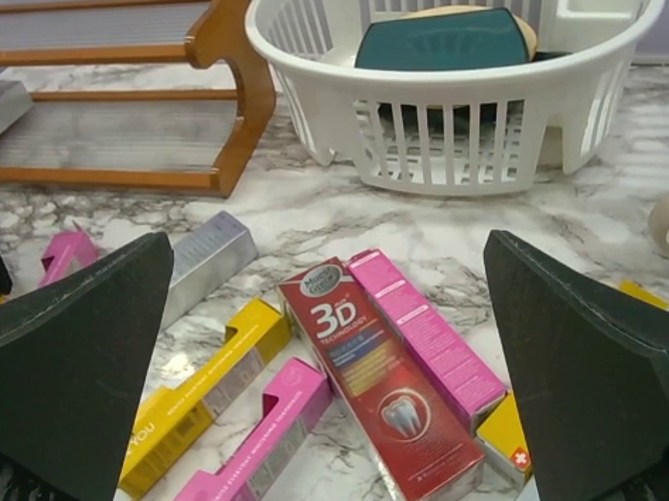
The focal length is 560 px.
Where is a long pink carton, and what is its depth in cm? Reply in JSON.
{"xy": [471, 388], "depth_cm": 36.9}
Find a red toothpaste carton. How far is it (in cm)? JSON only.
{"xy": [426, 452], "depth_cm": 33.5}
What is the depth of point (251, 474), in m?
0.350
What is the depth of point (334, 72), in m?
0.461
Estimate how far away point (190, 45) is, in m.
0.532
